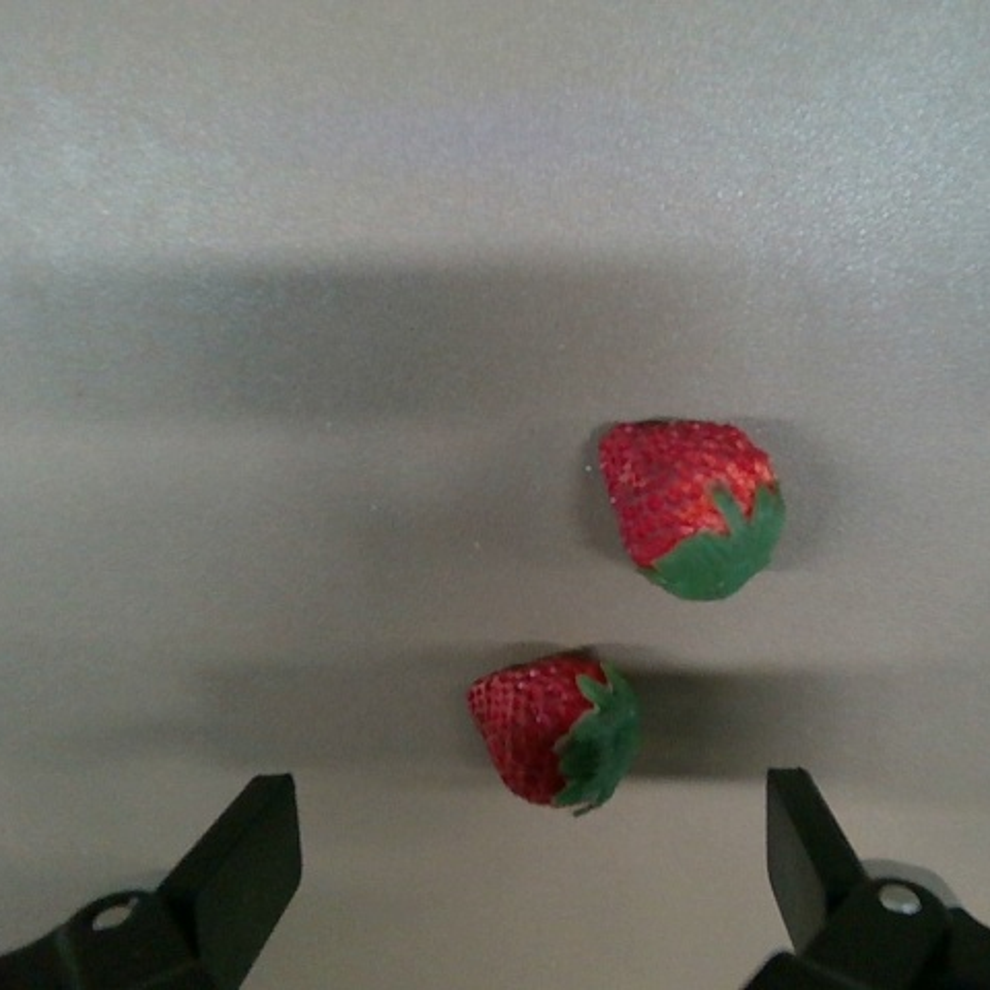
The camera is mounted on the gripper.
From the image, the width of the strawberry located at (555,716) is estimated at 3.1 centimetres.
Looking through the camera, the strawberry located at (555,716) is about 15.5 centimetres away.
